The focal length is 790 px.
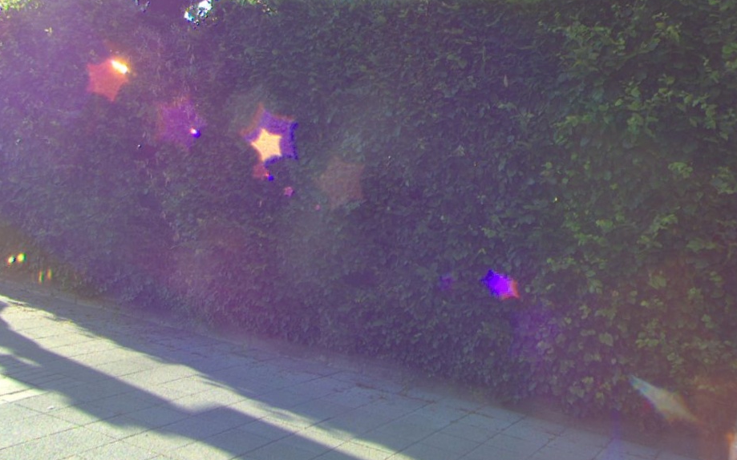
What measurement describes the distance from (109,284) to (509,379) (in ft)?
12.9

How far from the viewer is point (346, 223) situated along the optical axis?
6145 mm

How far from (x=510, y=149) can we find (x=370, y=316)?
1.78m

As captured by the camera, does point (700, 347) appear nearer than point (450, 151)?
Yes

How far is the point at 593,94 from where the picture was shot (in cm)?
514

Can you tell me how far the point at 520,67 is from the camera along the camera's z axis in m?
5.46

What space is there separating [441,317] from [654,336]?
1.49 m

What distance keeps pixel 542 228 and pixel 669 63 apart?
1.29 metres

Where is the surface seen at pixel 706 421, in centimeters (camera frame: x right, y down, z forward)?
(213, 116, 506)

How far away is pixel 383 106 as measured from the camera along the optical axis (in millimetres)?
5906

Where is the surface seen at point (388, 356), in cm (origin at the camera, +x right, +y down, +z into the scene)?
(16, 95, 619)

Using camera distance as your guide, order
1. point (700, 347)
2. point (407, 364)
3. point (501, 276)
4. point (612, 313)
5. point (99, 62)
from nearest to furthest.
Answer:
1. point (700, 347)
2. point (612, 313)
3. point (501, 276)
4. point (407, 364)
5. point (99, 62)

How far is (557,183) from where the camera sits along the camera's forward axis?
17.7 ft

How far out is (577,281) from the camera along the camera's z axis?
5347 millimetres

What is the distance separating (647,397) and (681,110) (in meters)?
1.77

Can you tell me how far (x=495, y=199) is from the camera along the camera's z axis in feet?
18.4

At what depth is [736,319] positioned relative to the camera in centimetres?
497

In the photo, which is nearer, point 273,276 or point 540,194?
point 540,194

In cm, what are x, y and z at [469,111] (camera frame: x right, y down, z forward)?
(71, -80, 562)

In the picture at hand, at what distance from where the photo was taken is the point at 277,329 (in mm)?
6583

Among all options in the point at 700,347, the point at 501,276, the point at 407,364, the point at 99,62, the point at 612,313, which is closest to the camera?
the point at 700,347

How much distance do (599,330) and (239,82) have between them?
11.1 feet

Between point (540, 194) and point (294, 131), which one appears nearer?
point (540, 194)
